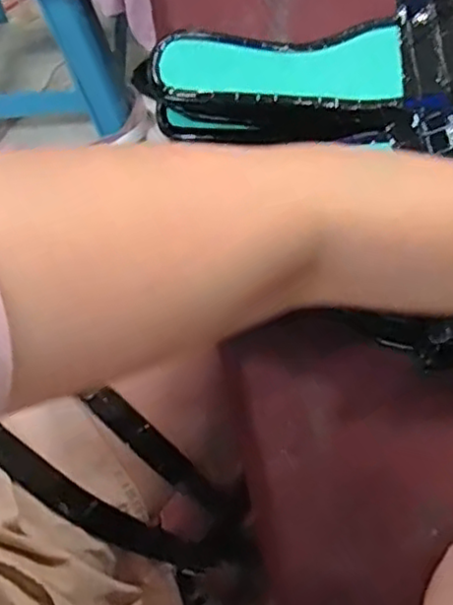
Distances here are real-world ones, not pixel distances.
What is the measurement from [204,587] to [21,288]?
3.152 ft

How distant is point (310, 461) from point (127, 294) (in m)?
0.315

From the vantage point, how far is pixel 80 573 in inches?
20.56

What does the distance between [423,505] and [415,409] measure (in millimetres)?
61

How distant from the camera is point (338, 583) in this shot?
447 millimetres

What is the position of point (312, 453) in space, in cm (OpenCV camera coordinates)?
(5.9, 10.1, 47.6)

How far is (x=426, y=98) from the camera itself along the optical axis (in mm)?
442

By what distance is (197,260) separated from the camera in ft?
0.663

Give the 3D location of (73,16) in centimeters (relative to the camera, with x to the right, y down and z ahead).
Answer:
(-26.4, -49.1, 111.8)

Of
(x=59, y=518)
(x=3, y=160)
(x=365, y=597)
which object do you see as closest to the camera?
(x=3, y=160)

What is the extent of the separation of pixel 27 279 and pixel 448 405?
369mm

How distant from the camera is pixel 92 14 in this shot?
113.4cm

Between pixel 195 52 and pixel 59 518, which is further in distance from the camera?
pixel 59 518

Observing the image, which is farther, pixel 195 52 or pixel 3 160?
pixel 195 52

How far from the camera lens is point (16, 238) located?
0.576 ft

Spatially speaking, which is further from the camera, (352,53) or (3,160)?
(352,53)

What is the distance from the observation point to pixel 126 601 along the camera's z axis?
593 millimetres

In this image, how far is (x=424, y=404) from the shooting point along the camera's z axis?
476mm

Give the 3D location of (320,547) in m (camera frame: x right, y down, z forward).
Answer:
(0.061, 0.156, 0.457)

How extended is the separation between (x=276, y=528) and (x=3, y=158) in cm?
34.4

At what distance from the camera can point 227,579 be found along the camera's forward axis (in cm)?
104.0

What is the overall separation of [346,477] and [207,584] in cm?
65.0

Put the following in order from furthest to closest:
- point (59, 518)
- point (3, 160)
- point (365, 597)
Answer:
point (59, 518) → point (365, 597) → point (3, 160)
